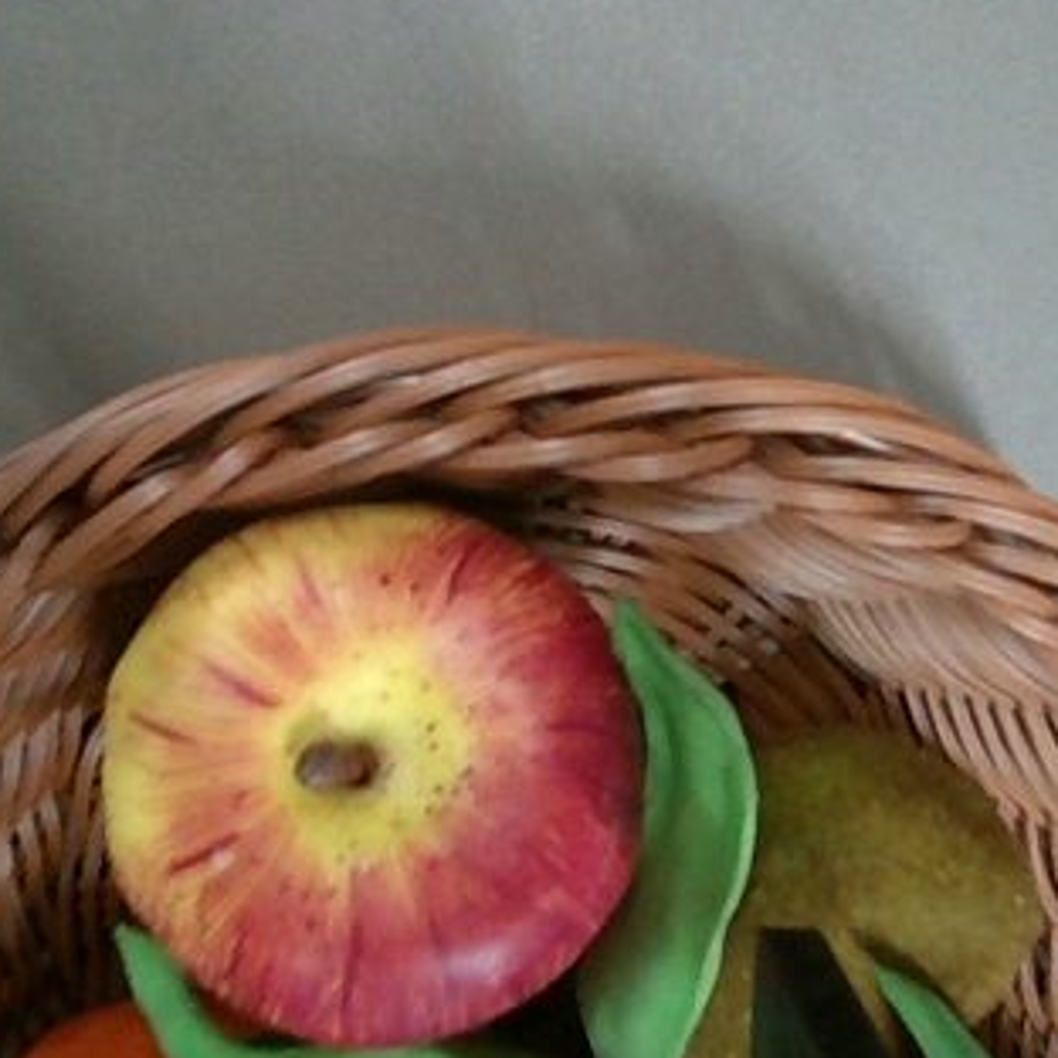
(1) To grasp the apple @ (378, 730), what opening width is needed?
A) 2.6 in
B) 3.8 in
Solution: A) 2.6 in
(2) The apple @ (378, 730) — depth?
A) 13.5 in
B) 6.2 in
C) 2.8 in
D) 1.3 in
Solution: B) 6.2 in
